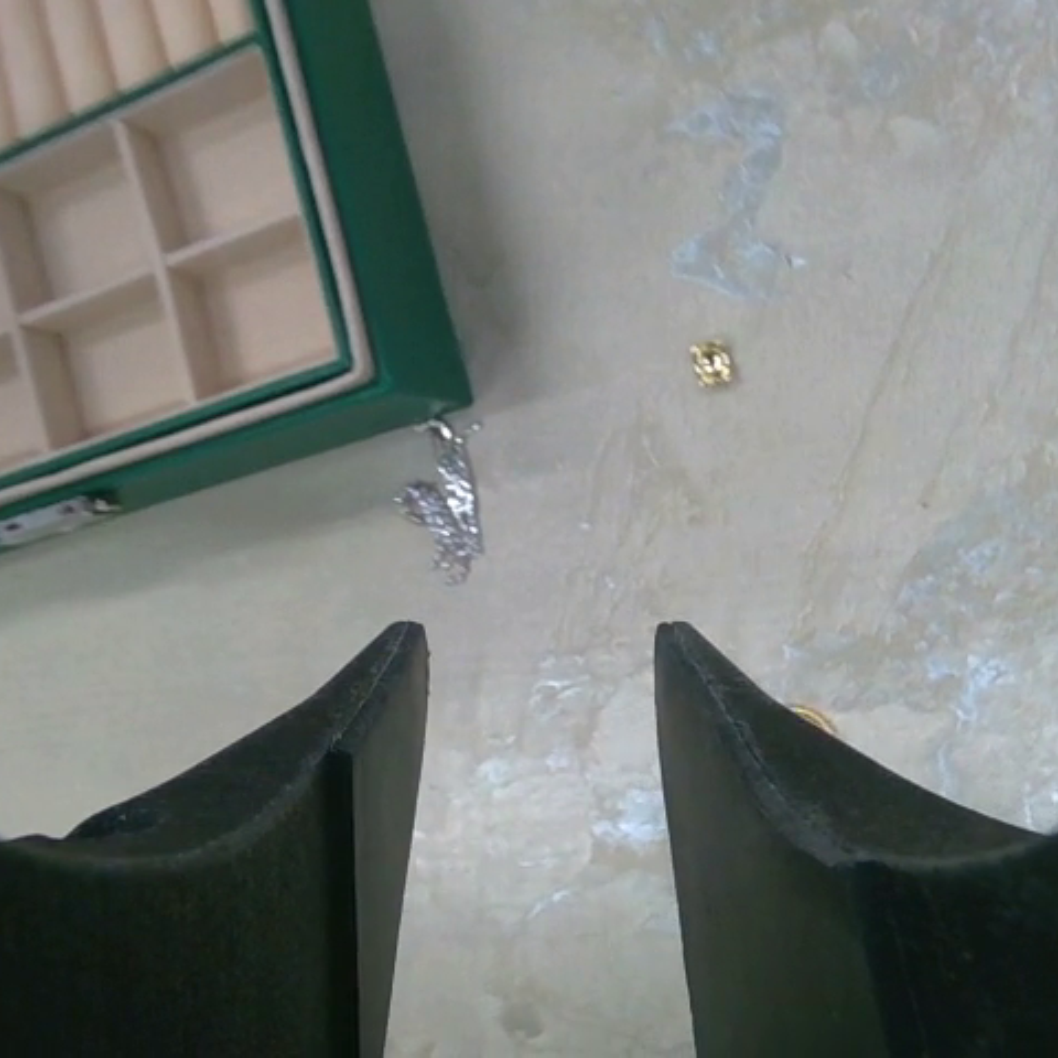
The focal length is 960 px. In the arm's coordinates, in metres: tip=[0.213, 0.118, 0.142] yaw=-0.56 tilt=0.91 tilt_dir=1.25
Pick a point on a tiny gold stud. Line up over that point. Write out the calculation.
Tiny gold stud: at (708, 351)
Spot straight below the gripper: (676, 587)
Gap right in the image: about 0.010 m
Gap up in the image: about 0.067 m
Image right, in the arm's axes = (cos(yaw), sin(yaw)) = (cos(-0.56), sin(-0.56)) = (0.847, -0.531)
Image up, in the arm's axes = (-sin(yaw), cos(yaw)) = (0.531, 0.847)
Move = gap right * image right + gap up * image up = 0.010 * (0.847, -0.531) + 0.067 * (0.531, 0.847) = (0.044, 0.051) m
New position = tip + move = (0.213, 0.118) + (0.044, 0.051) = (0.257, 0.169) m
Length of the move = sqrt(0.044^2 + 0.051^2) = 0.067 m
Lined up already (within 0.02 m)? 0.067 >= 0.02, so no
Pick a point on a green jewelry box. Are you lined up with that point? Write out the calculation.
Green jewelry box: at (60, 298)
Spot straight below the gripper: (676, 587)
Gap right in the image: about -0.175 m
Gap up in the image: about 0.085 m
Image right, in the arm's axes = (cos(yaw), sin(yaw)) = (cos(-0.56), sin(-0.56)) = (0.847, -0.531)
Image up, in the arm's axes = (-sin(yaw), cos(yaw)) = (0.531, 0.847)
Move = gap right * image right + gap up * image up = -0.175 * (0.847, -0.531) + 0.085 * (0.531, 0.847) = (-0.103, 0.165) m
New position = tip + move = (0.213, 0.118) + (-0.103, 0.165) = (0.110, 0.283) m
Length of the move = sqrt((-0.103)^2 + 0.165^2) = 0.195 m
Lined up (within 0.02 m)? 0.195 >= 0.02, so no
